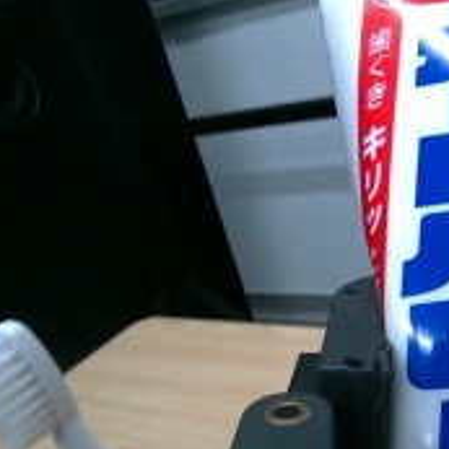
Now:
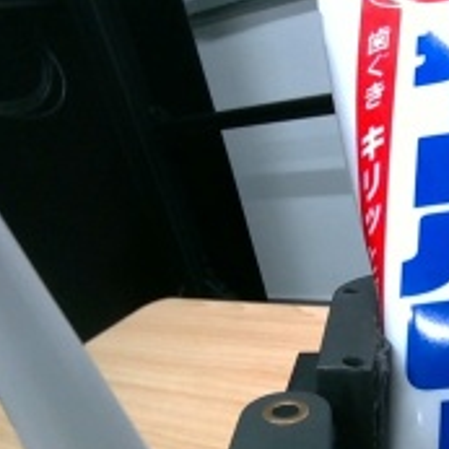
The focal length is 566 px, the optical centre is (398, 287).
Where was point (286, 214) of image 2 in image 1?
[262, 213]
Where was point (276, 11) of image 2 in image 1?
[244, 16]
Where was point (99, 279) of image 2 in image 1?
[82, 284]
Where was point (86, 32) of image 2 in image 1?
[57, 43]
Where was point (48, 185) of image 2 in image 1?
[26, 195]
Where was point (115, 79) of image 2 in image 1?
[88, 89]
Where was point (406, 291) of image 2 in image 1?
moved
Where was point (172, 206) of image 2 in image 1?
[150, 210]
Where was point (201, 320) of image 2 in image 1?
[184, 340]
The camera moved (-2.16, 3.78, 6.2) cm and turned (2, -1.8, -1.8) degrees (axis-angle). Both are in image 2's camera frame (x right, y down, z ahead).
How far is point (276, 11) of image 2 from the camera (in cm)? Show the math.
Same point in image 1: (244, 16)
Lens distortion: small
Without the rotation = (244, 16) rotated by (-2, 1.8, 1.8) degrees = (273, 38)
Disparity in y = 38 - 11 = 27 px
Pixels from centre = 38 - 287 = -249 px
Depth = (focal length * move down - pixels from centre * move ahead) / disparity = (566 * 3.78 - (-249) * 6.2) / 27 = (2139.48 - (-1543.8)) / 27 = 3683.28 / 27 = 136.4 cm
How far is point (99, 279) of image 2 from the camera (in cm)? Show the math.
Same point in image 1: (82, 284)
Lens distortion: small
Without the rotation = (82, 284) rotated by (-2, 1.8, 1.8) degrees = (105, 294)
Disparity in y = 294 - 279 = 15 px
Pixels from centre = 294 - 287 = 7 px
Depth = (focal length * move down - pixels from centre * move ahead) / disparity = (566 * 3.78 - 7 * 6.2) / 15 = (2139.48 - 43.4) / 15 = 2096.08 / 15 = 139.7 cm
